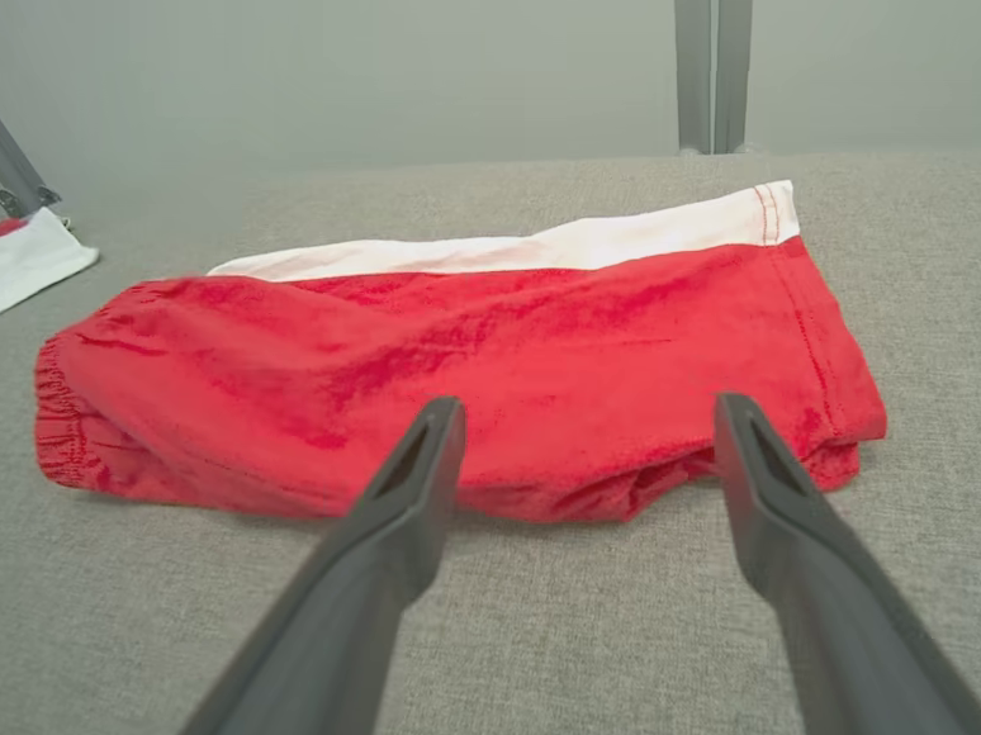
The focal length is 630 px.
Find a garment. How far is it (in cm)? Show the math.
Location: (237, 385)
Edge pixels: (37, 442), (847, 330)
Size in pixels = sqrt((847 - 37)**2 + (442 - 330)**2) = 818 px
Physical size ~ 32.4 cm
Depth = focal length * physical size / size in pixels = 630 * 32.4 / 818 = 25.0 cm
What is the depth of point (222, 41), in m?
0.736
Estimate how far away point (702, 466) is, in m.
0.213
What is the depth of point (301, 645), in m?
0.063
